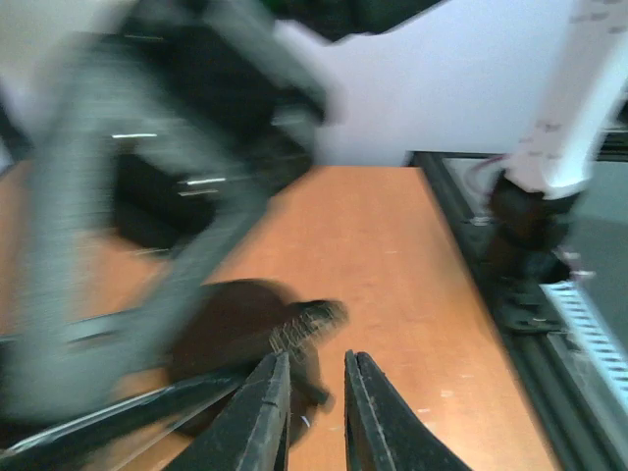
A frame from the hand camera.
Operator: Where along the depth axis is pixel (381, 377), counting from the camera, in centimetres?
Robot: approximately 7.7 centimetres
Operator: In terms of depth, which comes first from the camera: pixel (64, 306) or pixel (516, 88)?
Robot: pixel (64, 306)
Operator: How far back from the lens is pixel (18, 441), in centimetres?
Robot: approximately 6.9 centimetres
Operator: is pixel (415, 105) more distant from the lens than pixel (122, 377)
Robot: yep
Operator: please estimate depth for pixel (220, 417)
Measure in centimetres.
Robot: approximately 6.3 centimetres
Operator: Straight-line distance, pixel (122, 377) to pixel (64, 306), in centimetres?
Robot: approximately 1.9 centimetres
Operator: Say how far pixel (415, 105) is from pixel (18, 441). Measure in centimetres.
Robot: approximately 71.1 centimetres
